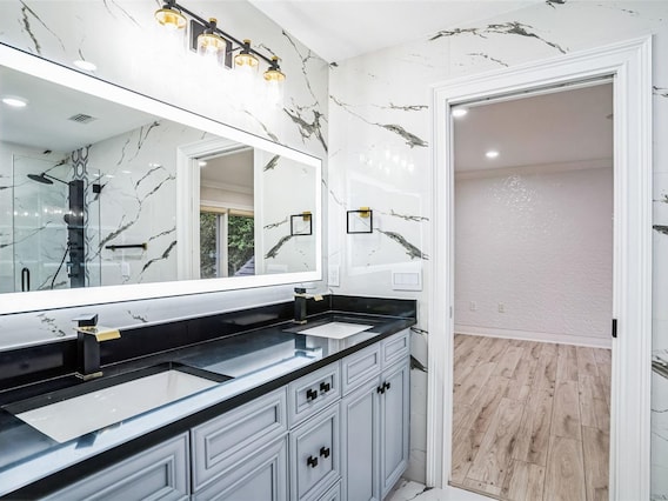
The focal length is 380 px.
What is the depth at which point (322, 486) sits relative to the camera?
1.44 meters

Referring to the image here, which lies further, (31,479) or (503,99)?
(503,99)

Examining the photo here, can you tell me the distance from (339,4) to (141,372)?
6.21 feet

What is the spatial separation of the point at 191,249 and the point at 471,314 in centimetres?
493

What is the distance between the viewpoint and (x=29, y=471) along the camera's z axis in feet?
2.29

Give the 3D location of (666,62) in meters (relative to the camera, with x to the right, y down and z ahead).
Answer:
(1.44, -0.81, 1.60)

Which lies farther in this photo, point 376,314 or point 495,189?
point 495,189

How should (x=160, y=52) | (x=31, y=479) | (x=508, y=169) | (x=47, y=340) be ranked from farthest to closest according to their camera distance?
1. (x=508, y=169)
2. (x=160, y=52)
3. (x=47, y=340)
4. (x=31, y=479)

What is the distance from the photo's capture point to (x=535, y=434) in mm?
2608

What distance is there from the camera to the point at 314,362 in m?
1.35

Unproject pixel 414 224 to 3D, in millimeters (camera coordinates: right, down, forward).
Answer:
(473, -154, 2212)

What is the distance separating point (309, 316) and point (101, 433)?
1.49 metres

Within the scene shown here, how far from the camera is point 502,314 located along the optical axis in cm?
543

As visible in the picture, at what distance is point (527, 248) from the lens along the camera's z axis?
523cm

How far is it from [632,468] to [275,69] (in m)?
2.51

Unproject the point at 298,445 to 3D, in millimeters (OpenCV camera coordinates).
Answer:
(-121, 668, 1314)

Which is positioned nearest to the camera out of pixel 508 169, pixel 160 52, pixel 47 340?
pixel 47 340

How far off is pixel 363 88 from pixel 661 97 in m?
1.51

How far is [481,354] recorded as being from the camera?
15.1 ft

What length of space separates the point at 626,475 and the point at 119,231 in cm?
238

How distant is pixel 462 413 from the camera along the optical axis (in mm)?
2978

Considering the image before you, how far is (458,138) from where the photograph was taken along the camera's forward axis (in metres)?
4.10
